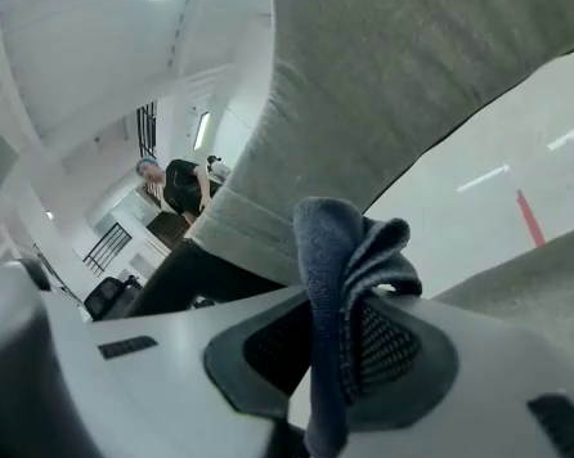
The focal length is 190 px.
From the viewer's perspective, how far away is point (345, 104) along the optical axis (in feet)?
0.444

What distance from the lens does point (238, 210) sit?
15.9 centimetres

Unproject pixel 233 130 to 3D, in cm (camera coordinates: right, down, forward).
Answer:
(-131.9, -219.9, 413.9)

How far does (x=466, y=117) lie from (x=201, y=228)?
0.804ft

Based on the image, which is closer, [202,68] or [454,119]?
[454,119]

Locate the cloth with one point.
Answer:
[348, 255]

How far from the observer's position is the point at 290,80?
0.141 m

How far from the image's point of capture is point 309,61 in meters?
0.128

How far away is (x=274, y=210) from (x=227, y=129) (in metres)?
4.850

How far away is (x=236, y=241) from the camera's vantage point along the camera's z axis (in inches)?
6.26

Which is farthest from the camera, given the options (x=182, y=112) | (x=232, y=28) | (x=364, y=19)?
(x=182, y=112)

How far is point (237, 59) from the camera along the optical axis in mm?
2761

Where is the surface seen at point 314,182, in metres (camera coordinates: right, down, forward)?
(0.023, -0.041, 0.164)

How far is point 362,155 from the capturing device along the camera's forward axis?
15.2cm

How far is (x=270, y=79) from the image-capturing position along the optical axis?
15.0 centimetres

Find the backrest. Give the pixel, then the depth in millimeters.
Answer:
(431,23), 65 millimeters

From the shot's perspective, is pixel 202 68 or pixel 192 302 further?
pixel 202 68

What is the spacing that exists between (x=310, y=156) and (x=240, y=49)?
13.115 feet

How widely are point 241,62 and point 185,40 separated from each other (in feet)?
4.499
